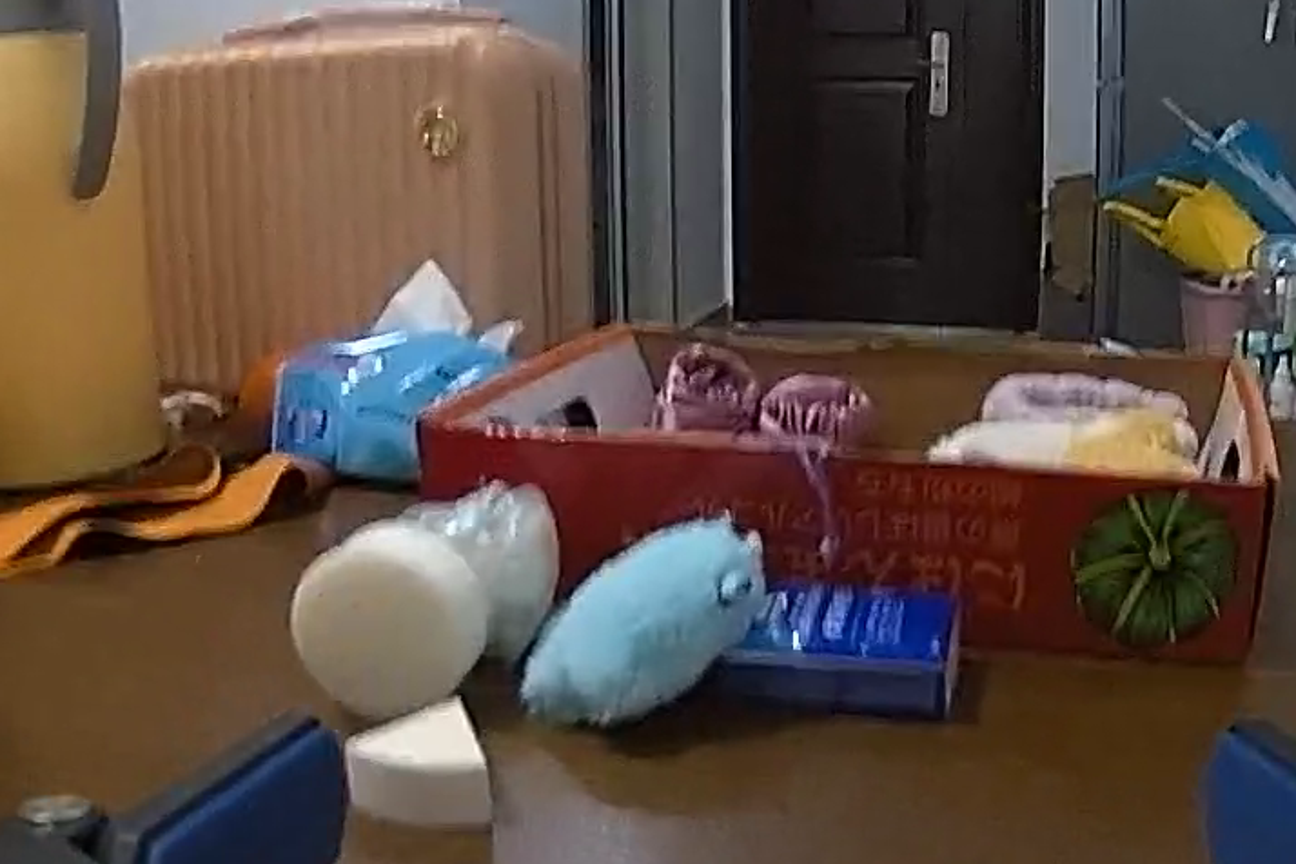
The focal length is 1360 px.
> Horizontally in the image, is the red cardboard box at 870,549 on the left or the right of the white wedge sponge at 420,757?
Right.
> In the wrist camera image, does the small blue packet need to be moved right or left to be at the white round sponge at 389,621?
Left.
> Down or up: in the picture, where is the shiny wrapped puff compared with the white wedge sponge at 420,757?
Up.
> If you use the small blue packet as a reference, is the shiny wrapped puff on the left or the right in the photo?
Left.
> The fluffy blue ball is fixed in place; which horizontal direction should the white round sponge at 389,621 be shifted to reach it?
Right.
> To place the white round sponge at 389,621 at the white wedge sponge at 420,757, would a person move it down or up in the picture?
Down.
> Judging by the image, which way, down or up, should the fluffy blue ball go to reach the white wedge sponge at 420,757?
Down.
